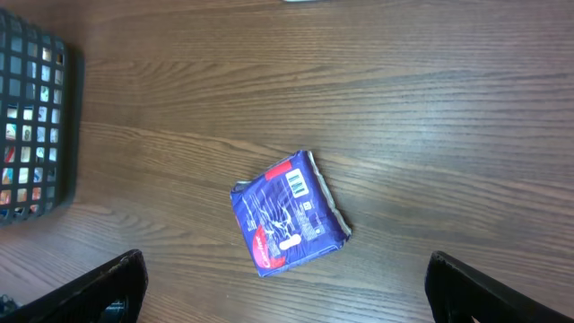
Prompt: Is the purple pack @ <293, 227> less than 20 cm from where the fingers end? Yes or no?
Response: no

